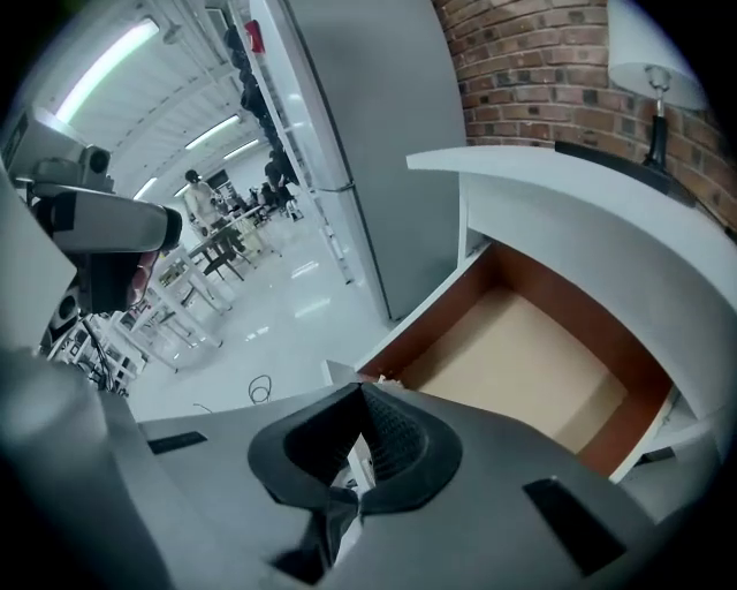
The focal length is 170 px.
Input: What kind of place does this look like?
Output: It looks like a large indoor workshop or lab with furniture set up in it.
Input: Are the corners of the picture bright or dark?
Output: Dark, nearly black
Input: Measure the pale floor at column 518, row 358 to the spot at pixel column 253, row 234, straight line.
Output: approx. 314.7 cm
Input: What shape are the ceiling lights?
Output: Long, straight strips
